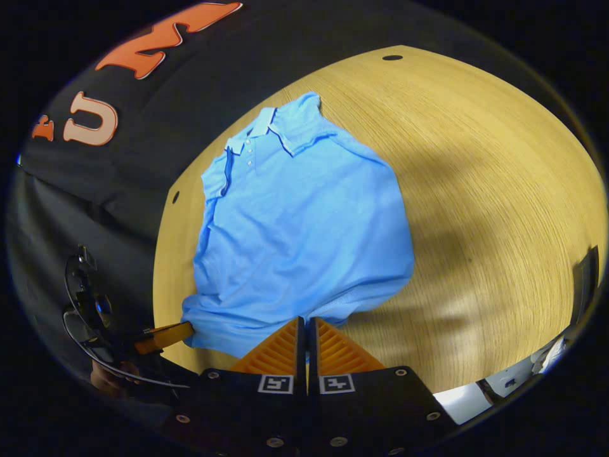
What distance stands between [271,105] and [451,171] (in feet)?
1.588

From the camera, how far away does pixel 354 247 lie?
171mm

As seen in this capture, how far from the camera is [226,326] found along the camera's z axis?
20.8cm

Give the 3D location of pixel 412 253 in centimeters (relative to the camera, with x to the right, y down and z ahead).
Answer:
(8.6, 2.2, 14.6)

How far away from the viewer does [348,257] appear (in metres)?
0.170

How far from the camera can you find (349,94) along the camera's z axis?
0.279 metres

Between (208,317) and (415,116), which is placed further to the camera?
(208,317)

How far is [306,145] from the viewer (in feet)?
0.868

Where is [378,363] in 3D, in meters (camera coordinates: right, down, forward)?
(0.038, 0.077, 0.076)

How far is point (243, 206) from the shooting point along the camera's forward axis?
0.956 ft

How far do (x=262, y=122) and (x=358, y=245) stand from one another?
0.386 meters

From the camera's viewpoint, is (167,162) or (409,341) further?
(167,162)

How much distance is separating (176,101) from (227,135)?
21.8 cm

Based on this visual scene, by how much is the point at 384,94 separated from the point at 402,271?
0.293 metres

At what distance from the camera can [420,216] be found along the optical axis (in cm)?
15.4

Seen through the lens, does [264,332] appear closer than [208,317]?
Yes

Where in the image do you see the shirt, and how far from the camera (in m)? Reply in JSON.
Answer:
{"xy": [302, 235], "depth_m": 0.211}

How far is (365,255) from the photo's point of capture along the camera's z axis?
164 mm
